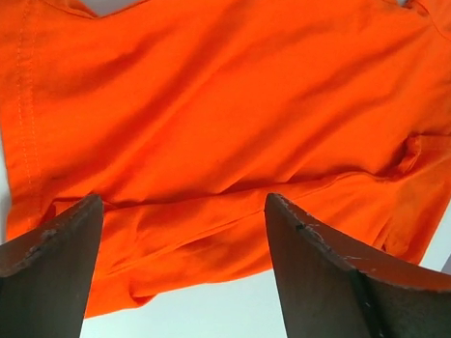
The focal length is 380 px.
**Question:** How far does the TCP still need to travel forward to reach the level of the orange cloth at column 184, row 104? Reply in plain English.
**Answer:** Along the gripper's pointing direction, the orange cloth at column 184, row 104 lies ahead of the fingertips by 11.3 centimeters.

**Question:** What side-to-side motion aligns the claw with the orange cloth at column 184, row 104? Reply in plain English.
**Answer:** Centering the tool tip on the orange cloth at column 184, row 104 calls for a sideways translation of 0.1 centimeters right.

